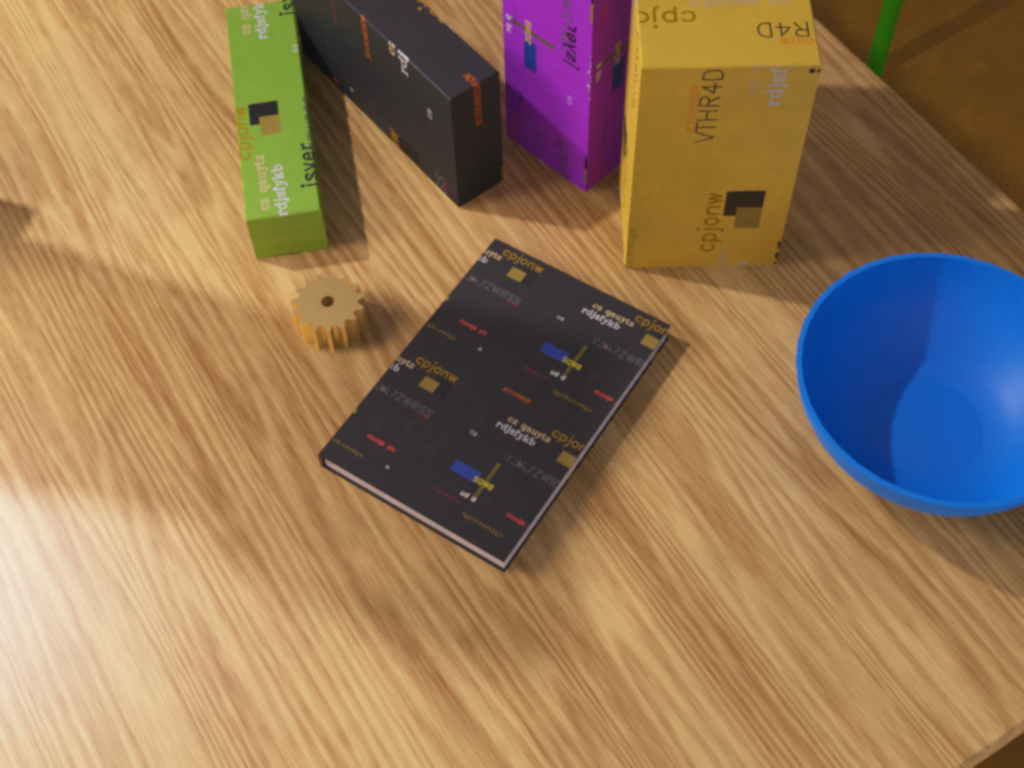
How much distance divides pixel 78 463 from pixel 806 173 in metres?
0.472

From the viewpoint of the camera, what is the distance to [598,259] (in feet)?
2.746

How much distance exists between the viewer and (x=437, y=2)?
3.151ft

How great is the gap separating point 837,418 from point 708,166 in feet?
0.510

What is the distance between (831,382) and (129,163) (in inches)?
18.13

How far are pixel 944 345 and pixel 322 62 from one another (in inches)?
17.20

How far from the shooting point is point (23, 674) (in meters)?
0.701

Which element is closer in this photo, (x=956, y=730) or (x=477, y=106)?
(x=956, y=730)

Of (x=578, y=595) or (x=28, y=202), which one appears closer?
(x=578, y=595)

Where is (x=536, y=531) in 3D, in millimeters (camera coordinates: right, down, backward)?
(13, 79, -739)

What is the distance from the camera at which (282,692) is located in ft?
2.276

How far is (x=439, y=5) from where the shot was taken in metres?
0.959

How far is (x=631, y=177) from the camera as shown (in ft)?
2.524

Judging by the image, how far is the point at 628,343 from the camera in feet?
2.582

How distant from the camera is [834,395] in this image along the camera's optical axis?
30.15 inches

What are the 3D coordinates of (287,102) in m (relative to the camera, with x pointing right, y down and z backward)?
(-0.140, -0.175, -0.860)

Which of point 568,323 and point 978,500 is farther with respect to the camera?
point 568,323
